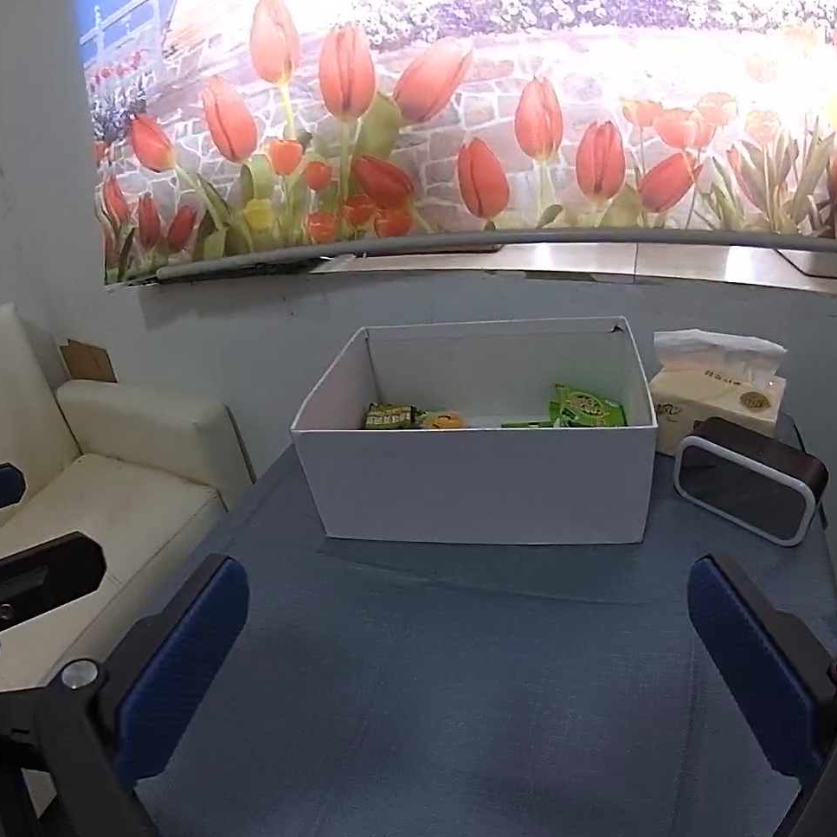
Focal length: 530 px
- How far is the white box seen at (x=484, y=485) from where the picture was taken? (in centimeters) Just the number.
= 40.8
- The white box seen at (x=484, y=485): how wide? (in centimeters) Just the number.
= 27.8
